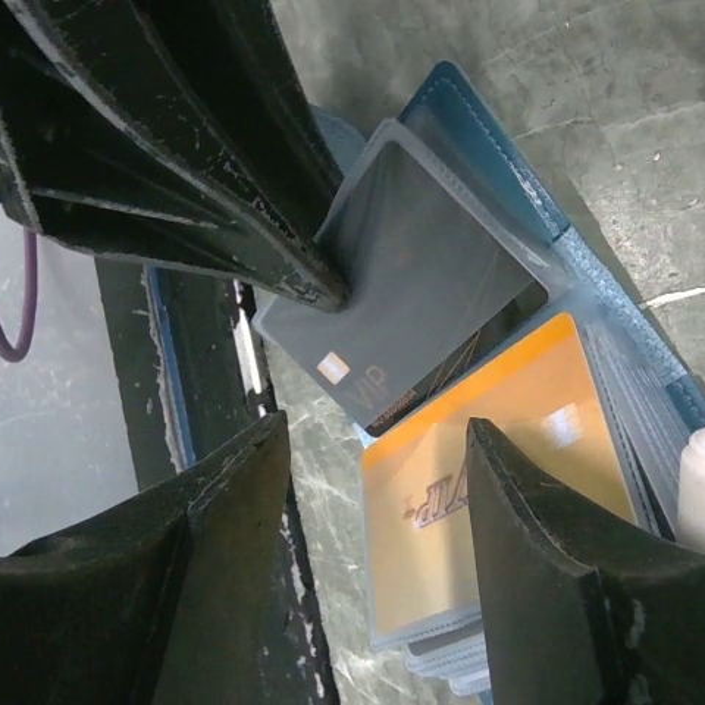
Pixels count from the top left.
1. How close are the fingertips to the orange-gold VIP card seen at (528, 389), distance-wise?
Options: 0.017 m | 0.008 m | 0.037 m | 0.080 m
0.037 m
